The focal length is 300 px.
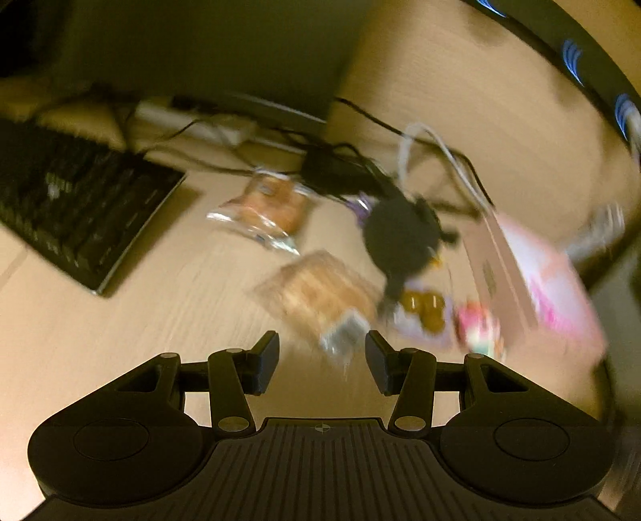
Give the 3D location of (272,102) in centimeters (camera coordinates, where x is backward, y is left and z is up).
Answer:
(-24.3, 4.2, 14.2)

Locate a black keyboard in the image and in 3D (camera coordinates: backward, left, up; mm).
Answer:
(80,204), at (-185, 193, 46)

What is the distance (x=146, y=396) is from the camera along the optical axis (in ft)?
0.208

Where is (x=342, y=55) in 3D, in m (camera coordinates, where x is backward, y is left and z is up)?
(-0.212, -0.020, 0.174)

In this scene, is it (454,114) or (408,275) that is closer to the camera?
(408,275)

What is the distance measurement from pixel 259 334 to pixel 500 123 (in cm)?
40.0

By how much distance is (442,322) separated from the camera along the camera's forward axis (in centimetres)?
26.8

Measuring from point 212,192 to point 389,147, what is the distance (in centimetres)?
24.6

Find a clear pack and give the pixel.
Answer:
[424, 309]

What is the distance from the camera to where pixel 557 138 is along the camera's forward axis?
1.033ft

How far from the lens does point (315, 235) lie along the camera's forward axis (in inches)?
11.92

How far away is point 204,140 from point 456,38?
0.350m

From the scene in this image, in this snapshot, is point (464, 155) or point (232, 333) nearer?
point (232, 333)

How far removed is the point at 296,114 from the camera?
245 mm

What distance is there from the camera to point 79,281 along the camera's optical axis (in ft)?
0.551

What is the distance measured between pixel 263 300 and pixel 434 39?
0.361 metres

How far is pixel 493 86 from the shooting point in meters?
0.300

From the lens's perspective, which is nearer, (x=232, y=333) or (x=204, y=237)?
(x=232, y=333)

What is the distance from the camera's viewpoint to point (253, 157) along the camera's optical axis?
0.361 meters
